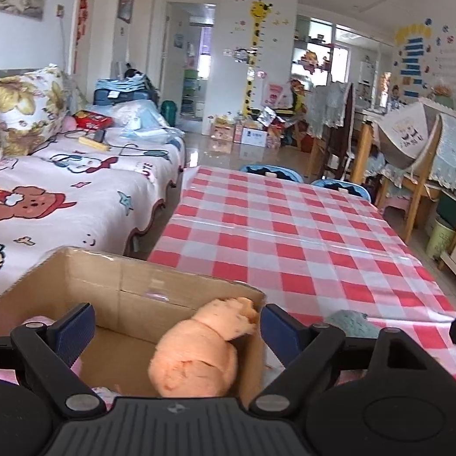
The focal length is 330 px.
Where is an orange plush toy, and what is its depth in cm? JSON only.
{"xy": [197, 355], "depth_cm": 24.1}
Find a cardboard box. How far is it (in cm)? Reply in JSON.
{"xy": [127, 277], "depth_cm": 31.0}
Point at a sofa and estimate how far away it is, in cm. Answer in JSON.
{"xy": [23, 198], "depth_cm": 87.5}
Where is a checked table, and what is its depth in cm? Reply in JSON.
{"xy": [284, 233], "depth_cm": 62.9}
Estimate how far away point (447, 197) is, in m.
1.428
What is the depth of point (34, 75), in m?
1.226
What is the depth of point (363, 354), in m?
0.084
